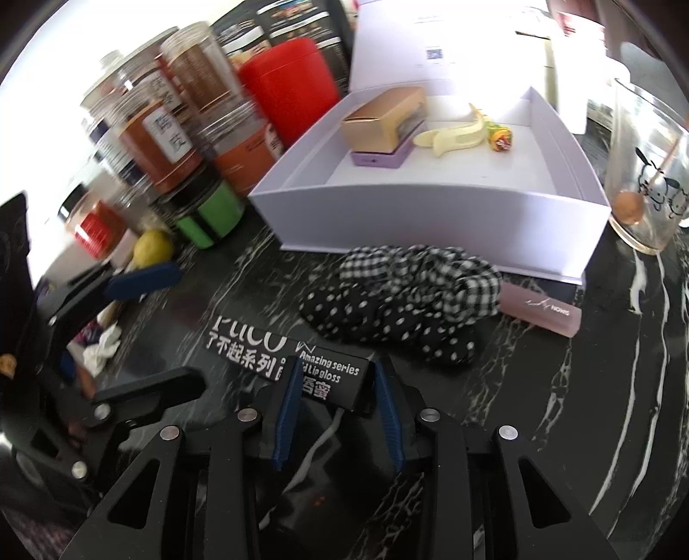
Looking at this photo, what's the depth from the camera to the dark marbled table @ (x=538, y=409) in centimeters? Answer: 9.0
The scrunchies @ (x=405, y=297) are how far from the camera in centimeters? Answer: 12.3
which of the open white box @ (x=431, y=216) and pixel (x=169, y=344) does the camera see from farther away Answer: pixel (x=169, y=344)
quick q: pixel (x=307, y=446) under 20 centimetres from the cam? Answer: yes
